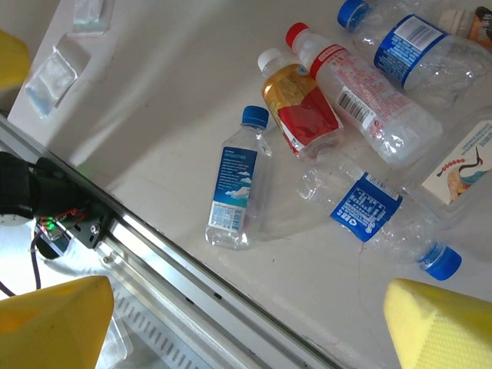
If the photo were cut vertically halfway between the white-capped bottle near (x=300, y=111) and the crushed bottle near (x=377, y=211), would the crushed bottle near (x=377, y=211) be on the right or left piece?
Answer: Right
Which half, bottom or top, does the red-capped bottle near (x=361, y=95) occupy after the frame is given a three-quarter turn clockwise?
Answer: Top
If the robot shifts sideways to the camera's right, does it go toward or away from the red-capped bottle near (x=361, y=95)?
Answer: Toward
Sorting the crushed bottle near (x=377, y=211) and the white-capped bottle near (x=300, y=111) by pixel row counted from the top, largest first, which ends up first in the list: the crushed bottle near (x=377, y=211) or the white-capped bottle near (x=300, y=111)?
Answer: The crushed bottle
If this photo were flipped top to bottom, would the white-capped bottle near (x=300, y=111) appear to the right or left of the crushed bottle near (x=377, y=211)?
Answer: Left
